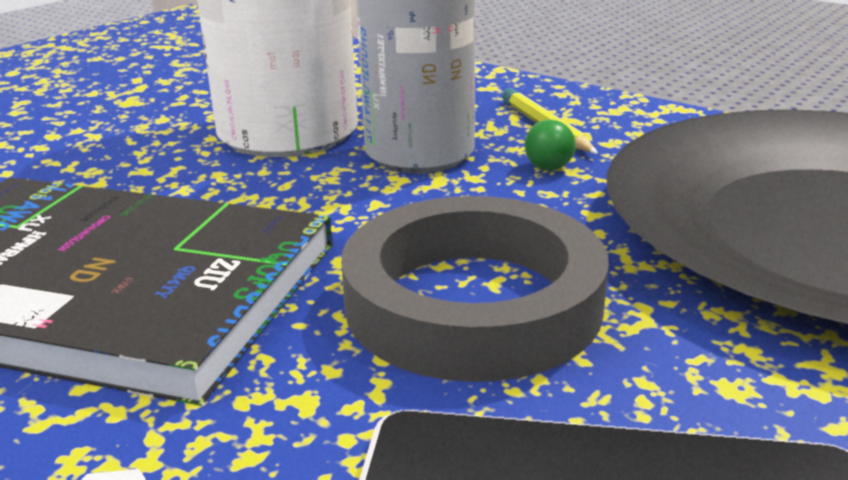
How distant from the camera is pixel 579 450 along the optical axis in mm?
265

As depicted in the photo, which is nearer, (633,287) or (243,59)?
(633,287)

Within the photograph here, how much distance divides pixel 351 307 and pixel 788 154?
0.906ft

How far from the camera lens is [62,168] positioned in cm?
49.3

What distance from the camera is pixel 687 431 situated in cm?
28.4

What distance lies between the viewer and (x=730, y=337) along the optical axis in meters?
0.331

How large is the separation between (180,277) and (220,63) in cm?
17.5

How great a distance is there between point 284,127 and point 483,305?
221 mm

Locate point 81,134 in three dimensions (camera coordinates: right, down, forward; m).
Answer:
(-0.217, -0.067, 0.541)

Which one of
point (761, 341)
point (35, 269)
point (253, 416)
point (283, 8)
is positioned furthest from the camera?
point (283, 8)

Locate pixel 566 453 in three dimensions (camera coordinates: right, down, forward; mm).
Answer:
(44, 66, 264)

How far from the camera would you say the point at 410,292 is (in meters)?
0.319

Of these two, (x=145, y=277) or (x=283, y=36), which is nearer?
(x=145, y=277)

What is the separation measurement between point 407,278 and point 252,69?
0.170 m

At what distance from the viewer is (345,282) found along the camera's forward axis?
1.092ft

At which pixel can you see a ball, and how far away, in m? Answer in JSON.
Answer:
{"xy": [550, 145], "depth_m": 0.458}

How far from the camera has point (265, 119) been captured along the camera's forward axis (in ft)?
1.588

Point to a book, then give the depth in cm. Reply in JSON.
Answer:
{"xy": [143, 284], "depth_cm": 34.3}

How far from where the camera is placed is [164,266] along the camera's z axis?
35.6 cm
